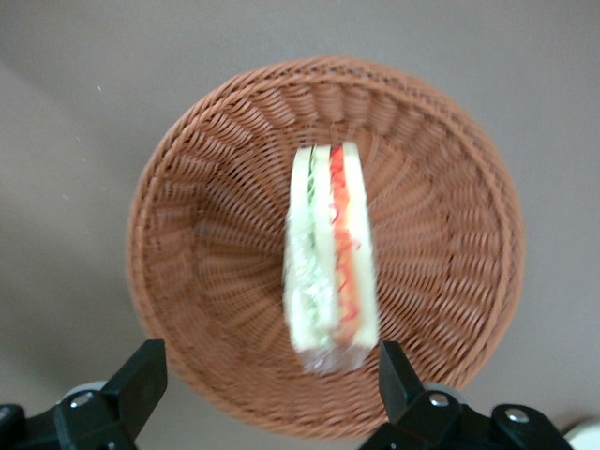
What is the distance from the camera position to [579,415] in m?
0.346

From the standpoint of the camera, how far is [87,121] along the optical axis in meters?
0.310

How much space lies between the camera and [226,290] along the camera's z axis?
0.320 m

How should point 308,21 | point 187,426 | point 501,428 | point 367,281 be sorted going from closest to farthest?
point 501,428, point 367,281, point 308,21, point 187,426

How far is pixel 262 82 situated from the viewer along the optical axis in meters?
0.242

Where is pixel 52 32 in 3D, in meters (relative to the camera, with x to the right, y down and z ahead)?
(-0.205, -0.162, 0.298)

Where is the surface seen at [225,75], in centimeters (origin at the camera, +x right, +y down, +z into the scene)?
(-6.4, -12.8, 30.0)

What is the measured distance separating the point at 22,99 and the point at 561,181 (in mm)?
463

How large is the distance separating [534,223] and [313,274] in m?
0.222

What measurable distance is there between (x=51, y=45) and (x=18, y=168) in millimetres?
109

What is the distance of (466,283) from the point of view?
300mm

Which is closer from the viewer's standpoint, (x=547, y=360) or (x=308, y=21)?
(x=308, y=21)

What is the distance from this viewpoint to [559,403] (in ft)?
1.131

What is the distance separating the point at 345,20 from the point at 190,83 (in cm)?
13.6

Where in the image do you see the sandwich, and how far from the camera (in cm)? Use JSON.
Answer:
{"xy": [333, 254], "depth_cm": 22.1}

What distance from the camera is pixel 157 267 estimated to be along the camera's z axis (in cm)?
28.5

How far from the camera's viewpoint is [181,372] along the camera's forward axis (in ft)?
0.945

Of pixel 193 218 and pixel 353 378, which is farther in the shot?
pixel 353 378
